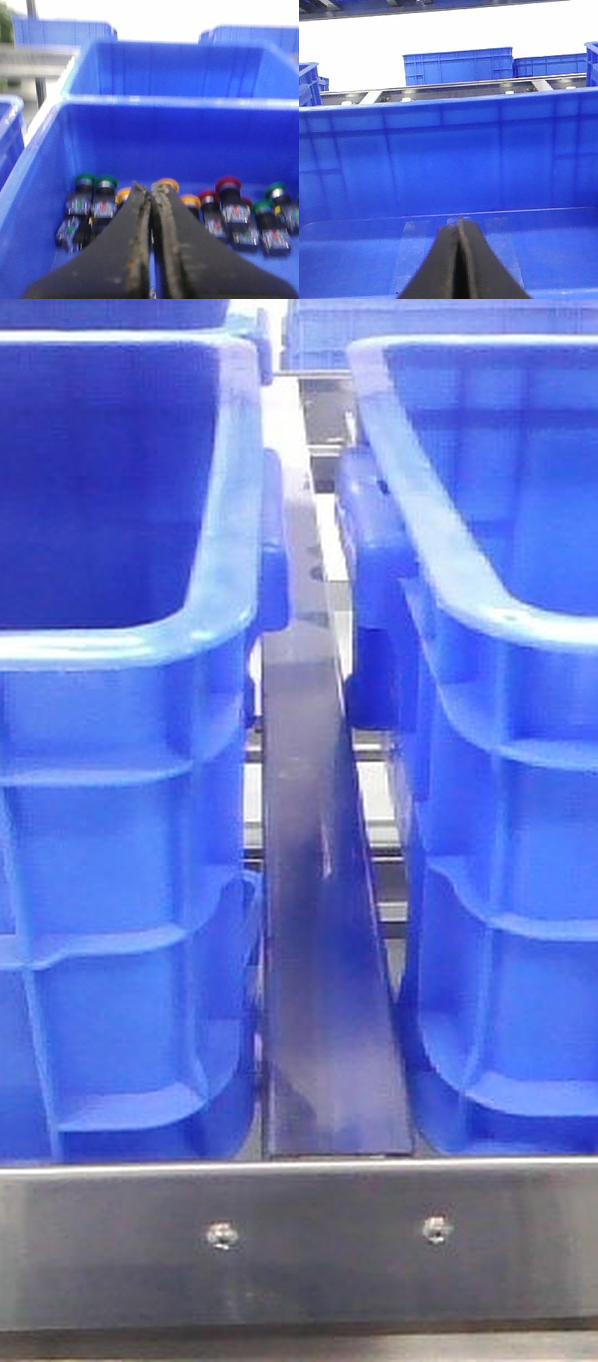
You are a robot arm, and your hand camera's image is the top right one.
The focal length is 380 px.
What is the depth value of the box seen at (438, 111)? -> 17.6 in
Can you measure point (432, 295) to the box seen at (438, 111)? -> 14.9 in
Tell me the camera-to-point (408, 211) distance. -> 19.9 in
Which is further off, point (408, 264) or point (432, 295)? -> Point (408, 264)
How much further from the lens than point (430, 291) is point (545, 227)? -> 15.4 in
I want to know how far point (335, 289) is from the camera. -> 15.9 in
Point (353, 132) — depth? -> 18.2 in
